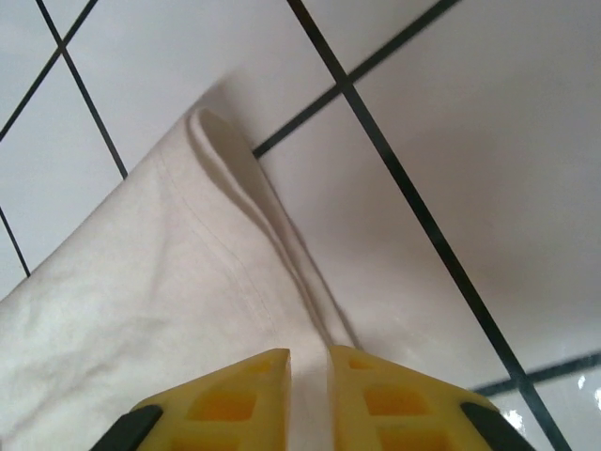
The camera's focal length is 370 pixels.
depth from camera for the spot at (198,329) Around 14.8 cm.
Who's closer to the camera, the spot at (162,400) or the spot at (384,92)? Looks like the spot at (162,400).
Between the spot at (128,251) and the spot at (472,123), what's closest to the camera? The spot at (472,123).
